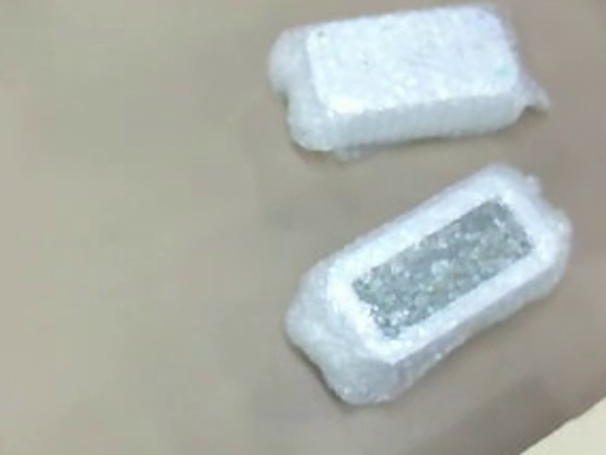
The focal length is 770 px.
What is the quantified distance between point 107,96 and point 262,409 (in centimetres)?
24.9

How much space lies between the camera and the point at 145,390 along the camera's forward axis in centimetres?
45.7

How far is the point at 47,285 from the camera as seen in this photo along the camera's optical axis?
0.481 m

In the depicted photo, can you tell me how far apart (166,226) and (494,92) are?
0.756 feet

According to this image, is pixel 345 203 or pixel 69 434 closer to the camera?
pixel 69 434

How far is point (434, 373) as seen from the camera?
0.466 m

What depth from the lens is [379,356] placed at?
417 mm

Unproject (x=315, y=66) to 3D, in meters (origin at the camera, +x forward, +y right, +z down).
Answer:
(0.489, 0.010, -0.103)

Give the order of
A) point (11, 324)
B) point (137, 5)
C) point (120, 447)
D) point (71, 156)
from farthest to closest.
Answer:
point (137, 5) → point (71, 156) → point (11, 324) → point (120, 447)

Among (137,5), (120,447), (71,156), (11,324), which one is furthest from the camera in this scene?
(137,5)

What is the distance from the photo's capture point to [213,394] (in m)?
0.457

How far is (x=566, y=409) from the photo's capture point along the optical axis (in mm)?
459

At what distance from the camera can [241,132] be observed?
52.8 cm

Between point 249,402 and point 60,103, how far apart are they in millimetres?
256

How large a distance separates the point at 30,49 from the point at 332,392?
340 mm

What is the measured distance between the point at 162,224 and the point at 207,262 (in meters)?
0.040

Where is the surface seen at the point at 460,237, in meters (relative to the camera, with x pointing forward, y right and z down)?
(0.446, 0.092, 0.005)

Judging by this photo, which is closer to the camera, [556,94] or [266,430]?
[266,430]

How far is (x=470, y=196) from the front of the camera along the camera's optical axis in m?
0.457

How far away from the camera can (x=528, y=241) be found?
1.464ft

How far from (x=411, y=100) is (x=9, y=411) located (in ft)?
1.047

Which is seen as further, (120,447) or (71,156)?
(71,156)

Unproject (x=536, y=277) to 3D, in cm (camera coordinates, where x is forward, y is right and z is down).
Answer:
(44.0, 13.8, 2.8)
